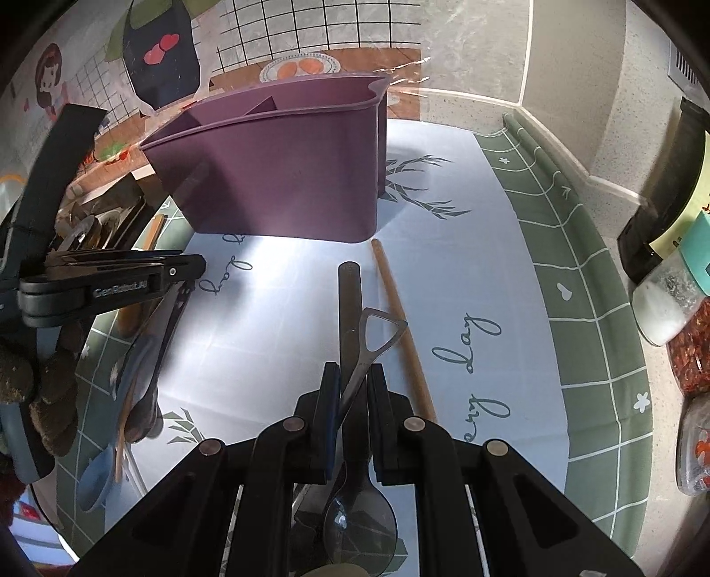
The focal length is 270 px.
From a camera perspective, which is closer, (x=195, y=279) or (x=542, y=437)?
(x=542, y=437)

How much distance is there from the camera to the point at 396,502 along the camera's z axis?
0.106 meters

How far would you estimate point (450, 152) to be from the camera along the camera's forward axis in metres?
0.270

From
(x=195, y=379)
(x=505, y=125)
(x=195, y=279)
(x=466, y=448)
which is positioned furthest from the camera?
(x=505, y=125)

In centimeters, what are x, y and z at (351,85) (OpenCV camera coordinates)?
(-0.2, -15.6, 15.2)

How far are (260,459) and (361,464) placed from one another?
0.213 feet

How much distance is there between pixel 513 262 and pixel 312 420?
0.178 meters

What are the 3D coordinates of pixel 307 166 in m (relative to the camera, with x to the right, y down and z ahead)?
(-0.027, -0.079, 0.145)

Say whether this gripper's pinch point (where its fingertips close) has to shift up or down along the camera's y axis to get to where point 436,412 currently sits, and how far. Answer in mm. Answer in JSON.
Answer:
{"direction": "down", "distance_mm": 21}

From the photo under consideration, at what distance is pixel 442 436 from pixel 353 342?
76mm

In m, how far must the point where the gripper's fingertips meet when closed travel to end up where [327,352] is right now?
0.031

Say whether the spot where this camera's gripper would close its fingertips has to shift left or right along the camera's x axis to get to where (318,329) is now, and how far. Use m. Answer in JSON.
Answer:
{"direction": "left", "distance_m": 0.022}

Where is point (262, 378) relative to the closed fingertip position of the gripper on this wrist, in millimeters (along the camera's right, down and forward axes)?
(-54, 8, 19)

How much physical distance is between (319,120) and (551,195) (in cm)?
23.5

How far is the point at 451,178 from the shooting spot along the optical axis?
9.37 inches

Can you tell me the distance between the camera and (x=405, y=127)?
0.311m

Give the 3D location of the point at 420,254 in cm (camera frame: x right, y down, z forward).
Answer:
(4.7, -3.3, 18.8)

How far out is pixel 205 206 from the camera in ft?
0.624

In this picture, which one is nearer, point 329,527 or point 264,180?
point 329,527

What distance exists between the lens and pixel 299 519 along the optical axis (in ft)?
0.340

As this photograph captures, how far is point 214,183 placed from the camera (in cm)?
16.6

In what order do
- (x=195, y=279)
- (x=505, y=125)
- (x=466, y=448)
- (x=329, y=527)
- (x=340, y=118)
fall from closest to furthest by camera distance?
(x=466, y=448) < (x=329, y=527) < (x=340, y=118) < (x=195, y=279) < (x=505, y=125)

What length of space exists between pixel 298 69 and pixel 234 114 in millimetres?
183

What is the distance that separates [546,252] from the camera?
0.594ft

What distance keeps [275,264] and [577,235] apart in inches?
9.96

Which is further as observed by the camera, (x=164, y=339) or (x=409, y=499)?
(x=164, y=339)

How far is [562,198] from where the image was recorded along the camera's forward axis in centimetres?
18.9
